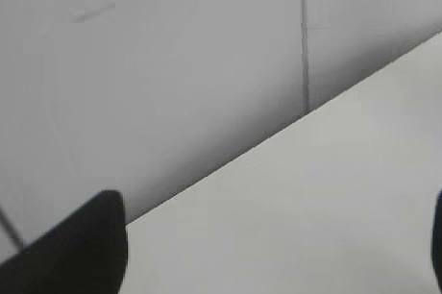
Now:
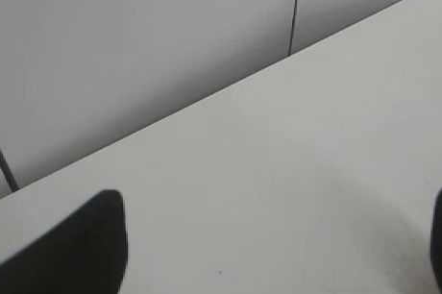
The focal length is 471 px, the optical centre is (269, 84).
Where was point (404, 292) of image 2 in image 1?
out of view
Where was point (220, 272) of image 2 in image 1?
out of view
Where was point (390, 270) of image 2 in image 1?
out of view
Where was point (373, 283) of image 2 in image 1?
out of view
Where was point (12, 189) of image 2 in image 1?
hidden
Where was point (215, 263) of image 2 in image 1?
out of view
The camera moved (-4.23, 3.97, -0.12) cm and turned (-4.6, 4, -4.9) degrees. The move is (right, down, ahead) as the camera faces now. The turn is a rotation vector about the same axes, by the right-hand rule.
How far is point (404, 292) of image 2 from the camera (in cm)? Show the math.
Same point in image 1: out of view, so can't triangulate
Estimated depth ≈ 40.2 cm
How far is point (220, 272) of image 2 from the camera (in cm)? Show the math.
Same point in image 1: out of view, so can't triangulate
Estimated depth ≈ 40.6 cm
